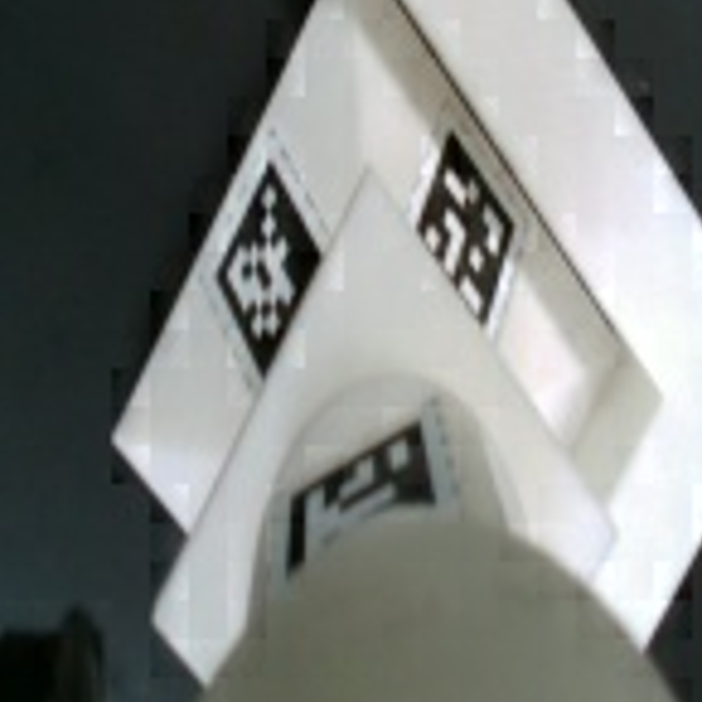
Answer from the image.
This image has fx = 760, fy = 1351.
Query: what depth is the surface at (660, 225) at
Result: 15.6 centimeters
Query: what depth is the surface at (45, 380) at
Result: 18.9 centimeters
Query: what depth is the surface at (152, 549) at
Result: 19.6 centimeters
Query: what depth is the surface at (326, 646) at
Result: 6.7 centimeters
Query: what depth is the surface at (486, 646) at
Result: 6.3 centimeters
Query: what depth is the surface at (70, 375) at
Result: 18.9 centimeters
